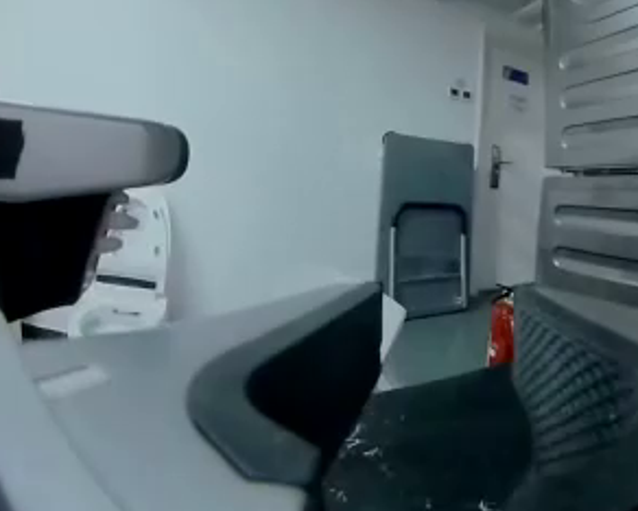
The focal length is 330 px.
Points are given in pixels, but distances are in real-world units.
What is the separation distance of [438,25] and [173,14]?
66.13 inches

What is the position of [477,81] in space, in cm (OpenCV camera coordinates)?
(106.4, -118.1, 189.1)

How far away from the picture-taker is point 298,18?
1.643m

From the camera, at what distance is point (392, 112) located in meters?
1.857

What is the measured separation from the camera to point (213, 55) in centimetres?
164.4

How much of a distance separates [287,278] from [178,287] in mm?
575

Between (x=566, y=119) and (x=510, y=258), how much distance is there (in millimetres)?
2009

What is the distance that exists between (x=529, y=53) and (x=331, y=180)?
192.9cm

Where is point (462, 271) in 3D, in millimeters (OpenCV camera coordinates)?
(853, 139, 1970)

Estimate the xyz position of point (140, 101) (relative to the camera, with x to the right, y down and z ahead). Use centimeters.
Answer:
(-98.6, -71.1, 165.5)

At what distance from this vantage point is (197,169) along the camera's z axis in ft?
5.813

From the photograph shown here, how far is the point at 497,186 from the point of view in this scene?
2105mm

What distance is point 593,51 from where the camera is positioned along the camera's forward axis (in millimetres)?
407

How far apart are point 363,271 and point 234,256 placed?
726 millimetres

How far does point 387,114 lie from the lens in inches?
72.93

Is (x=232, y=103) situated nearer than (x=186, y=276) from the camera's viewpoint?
Yes

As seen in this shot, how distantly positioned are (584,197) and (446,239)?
4.666ft

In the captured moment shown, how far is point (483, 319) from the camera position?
1919 millimetres

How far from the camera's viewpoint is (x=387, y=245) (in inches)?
72.88

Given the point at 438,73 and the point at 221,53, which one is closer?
the point at 221,53

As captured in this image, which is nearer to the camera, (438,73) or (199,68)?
(199,68)
